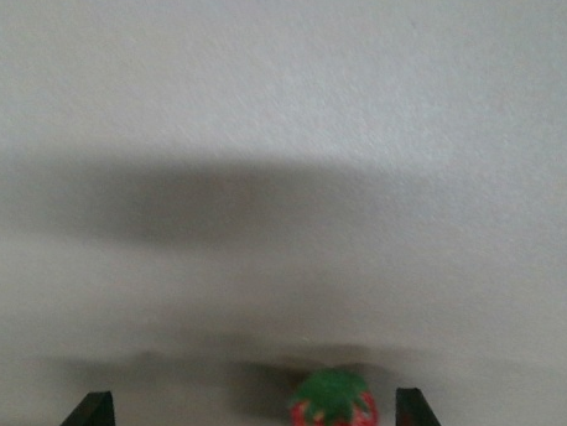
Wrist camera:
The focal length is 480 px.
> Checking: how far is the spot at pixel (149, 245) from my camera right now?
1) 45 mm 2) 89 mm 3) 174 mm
3
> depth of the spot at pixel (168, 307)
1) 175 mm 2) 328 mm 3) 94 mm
1
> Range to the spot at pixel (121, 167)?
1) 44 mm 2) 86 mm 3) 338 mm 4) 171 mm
4
